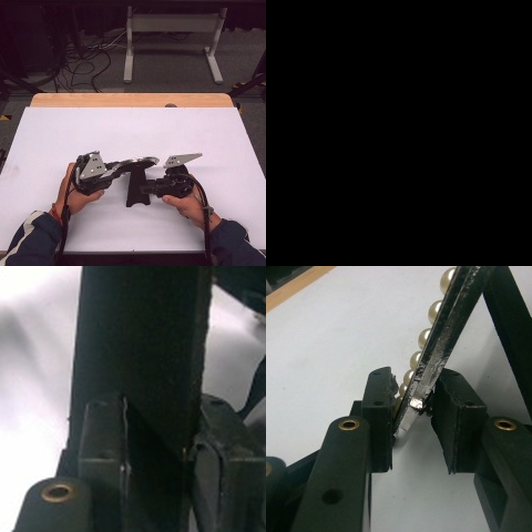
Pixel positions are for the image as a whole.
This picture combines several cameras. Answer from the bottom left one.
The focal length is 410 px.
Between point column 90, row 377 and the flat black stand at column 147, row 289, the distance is 0.035 m.
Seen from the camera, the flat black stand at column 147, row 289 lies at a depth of 0.086 m.
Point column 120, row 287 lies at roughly 0.093 m from the camera.
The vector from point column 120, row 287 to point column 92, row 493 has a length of 0.047 m.
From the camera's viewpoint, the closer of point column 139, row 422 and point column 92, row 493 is point column 92, row 493.
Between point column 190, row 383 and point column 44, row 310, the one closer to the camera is point column 190, row 383.
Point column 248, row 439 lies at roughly 0.077 m from the camera.
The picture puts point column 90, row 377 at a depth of 0.113 m.
